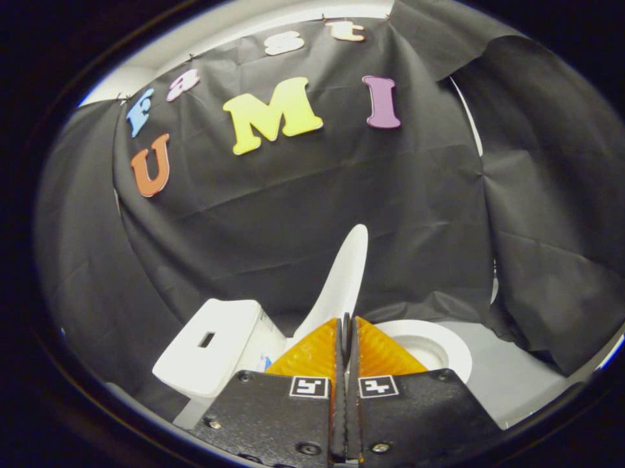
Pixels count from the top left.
* **depth to the surface at <431, 216>:** 33 in
* **the surface at <239, 322> depth from viewpoint:** 18 in
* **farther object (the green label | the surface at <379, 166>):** no green label visible
* **tank position in the image:** <212, 344>
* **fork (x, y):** no fork in view
